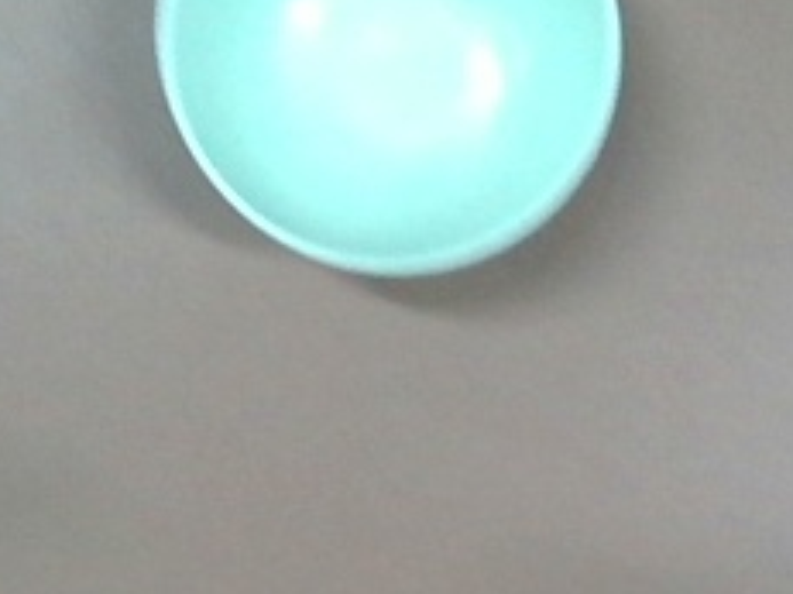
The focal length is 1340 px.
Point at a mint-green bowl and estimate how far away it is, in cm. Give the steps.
Location: (389, 22)
Edge pixels: (156, 37), (619, 37)
Apparent size = 619 - 156 = 463 px
Actual size ≈ 13.6 cm
Distance from the camera = focal length * actual size / apparent size = 1340 * 13.6 / 463 = 39.4 cm
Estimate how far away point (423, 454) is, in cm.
45.5
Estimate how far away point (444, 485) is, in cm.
45.6
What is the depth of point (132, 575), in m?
0.450
